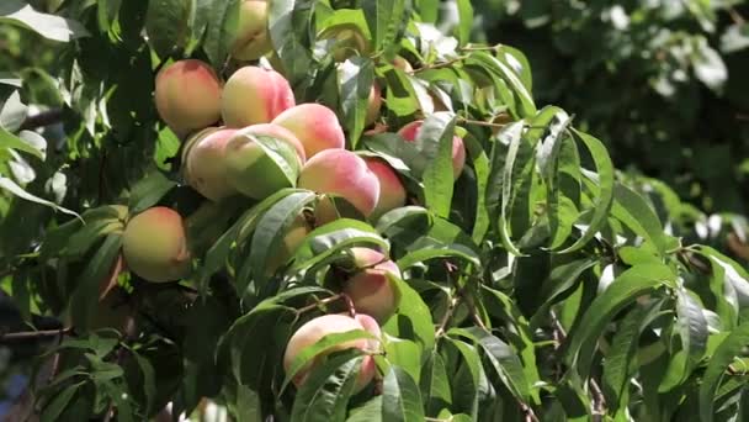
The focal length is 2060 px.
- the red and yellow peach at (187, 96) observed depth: 184.6 cm
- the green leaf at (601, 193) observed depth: 176.3 cm
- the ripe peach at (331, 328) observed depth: 161.4 cm
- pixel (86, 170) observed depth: 206.8 cm
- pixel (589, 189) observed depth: 189.7 cm
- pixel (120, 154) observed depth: 203.5 cm
